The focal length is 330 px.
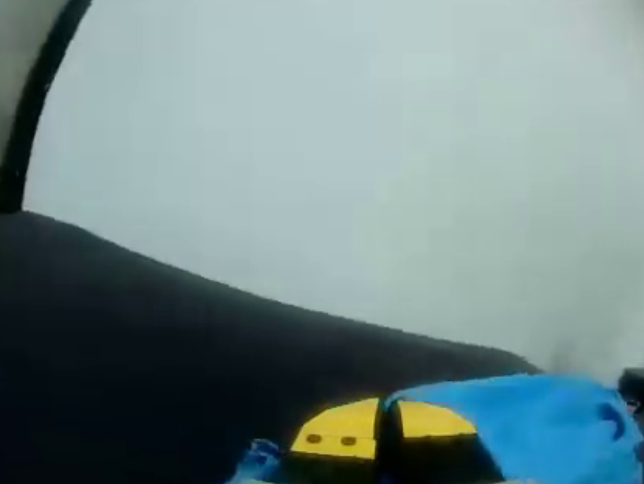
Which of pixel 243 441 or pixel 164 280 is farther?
pixel 164 280

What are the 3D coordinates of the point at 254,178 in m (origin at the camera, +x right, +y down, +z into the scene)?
(-0.123, -0.112, 0.573)

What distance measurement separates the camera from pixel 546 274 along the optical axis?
667 mm

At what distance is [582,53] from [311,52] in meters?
0.73

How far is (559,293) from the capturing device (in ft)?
2.23

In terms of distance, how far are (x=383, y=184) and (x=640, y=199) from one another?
0.87 metres

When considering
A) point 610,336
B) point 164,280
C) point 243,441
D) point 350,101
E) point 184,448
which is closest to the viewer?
point 184,448

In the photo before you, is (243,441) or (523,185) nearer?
(243,441)

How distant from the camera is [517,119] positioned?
596 millimetres

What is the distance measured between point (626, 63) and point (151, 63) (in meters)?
1.30

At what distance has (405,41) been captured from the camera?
21.72 inches

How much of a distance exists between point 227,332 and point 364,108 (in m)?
0.44

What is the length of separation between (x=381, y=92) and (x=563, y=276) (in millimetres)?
637

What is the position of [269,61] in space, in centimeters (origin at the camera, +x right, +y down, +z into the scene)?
(-10.9, -32.8, 53.9)

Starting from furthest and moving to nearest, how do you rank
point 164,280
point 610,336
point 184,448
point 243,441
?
point 610,336 > point 164,280 > point 243,441 > point 184,448

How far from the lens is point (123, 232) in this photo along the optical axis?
561 mm

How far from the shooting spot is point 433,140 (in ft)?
1.94

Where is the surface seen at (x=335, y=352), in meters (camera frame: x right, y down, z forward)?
(0.015, 0.153, 0.442)

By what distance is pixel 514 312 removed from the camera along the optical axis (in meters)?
0.67

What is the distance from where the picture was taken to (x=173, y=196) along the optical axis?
563 mm

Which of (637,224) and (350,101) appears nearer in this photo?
(350,101)

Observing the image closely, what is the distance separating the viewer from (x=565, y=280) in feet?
2.22

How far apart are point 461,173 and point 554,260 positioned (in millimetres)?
350
